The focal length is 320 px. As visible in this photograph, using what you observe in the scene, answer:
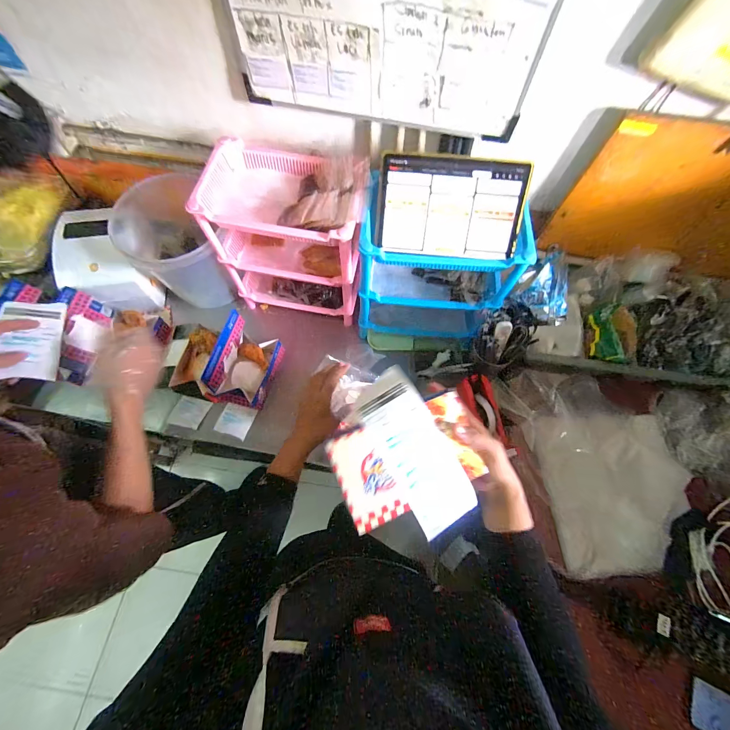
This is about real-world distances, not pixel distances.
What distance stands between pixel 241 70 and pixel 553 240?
719mm

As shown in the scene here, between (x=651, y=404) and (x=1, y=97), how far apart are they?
108.2 centimetres

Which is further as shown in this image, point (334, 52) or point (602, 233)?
point (602, 233)

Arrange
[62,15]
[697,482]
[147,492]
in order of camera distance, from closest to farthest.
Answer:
[147,492] → [62,15] → [697,482]

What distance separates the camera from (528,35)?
43.6 cm

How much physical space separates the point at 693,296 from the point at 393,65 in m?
0.776

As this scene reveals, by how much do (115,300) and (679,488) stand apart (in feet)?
4.402

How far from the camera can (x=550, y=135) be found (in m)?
0.598

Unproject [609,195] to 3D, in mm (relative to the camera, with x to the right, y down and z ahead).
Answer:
(489, -338, 631)

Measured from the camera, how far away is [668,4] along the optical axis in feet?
1.384

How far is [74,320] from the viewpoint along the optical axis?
0.711 metres

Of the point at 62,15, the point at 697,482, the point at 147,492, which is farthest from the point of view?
the point at 697,482

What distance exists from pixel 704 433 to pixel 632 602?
0.393 metres

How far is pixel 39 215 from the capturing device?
2.515 ft

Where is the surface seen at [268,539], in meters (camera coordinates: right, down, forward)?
(-0.138, 0.250, 0.452)

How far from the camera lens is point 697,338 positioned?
68.1 centimetres

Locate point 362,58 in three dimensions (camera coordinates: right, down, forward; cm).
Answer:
(-0.3, -48.8, 50.3)

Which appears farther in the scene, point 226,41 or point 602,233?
point 602,233

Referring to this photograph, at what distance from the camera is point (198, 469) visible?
160.9cm

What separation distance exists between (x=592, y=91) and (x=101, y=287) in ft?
3.481

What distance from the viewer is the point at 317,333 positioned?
91.4cm

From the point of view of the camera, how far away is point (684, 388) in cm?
71.2

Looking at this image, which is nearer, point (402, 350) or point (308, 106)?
point (308, 106)
